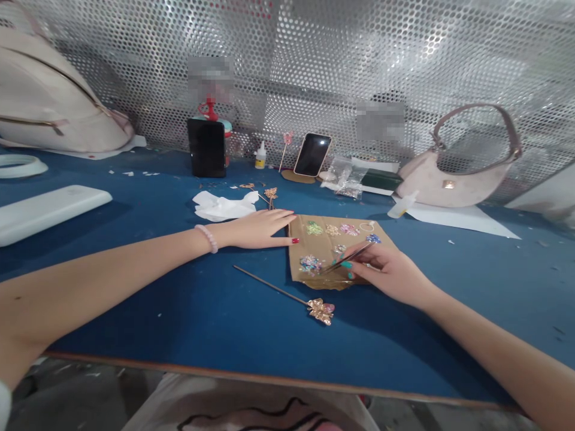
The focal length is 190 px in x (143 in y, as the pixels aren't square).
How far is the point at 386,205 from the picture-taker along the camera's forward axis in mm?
513

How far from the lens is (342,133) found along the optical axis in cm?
126.4

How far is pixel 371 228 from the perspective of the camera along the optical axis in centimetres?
39.1

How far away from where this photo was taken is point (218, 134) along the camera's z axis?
435mm

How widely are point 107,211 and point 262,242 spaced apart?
0.28m

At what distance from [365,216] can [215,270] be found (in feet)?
1.16

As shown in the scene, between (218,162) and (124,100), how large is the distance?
7.684 ft

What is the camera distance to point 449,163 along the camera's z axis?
561 millimetres

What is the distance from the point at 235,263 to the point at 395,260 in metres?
0.20

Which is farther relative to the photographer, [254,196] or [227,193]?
[227,193]

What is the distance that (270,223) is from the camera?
0.32 metres

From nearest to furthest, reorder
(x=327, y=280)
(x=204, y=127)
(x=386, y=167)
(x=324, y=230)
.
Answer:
(x=327, y=280)
(x=324, y=230)
(x=204, y=127)
(x=386, y=167)

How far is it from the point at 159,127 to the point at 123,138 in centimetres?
175.0

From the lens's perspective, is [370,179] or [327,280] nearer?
[327,280]

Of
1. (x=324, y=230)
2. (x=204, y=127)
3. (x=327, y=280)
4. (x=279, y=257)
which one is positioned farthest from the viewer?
(x=204, y=127)

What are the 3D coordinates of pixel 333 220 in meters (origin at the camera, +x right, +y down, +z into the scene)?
(0.095, 0.015, 0.392)

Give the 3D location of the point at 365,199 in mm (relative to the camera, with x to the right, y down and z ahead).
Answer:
(212, -60, 516)

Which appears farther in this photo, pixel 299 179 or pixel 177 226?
pixel 299 179

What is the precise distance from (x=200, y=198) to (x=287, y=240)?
0.664 ft

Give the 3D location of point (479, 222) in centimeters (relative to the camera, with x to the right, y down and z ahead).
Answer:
(52.2, 2.7, 52.2)

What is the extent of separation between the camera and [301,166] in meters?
0.98

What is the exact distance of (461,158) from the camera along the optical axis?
21.84 inches

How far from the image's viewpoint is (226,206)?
340mm
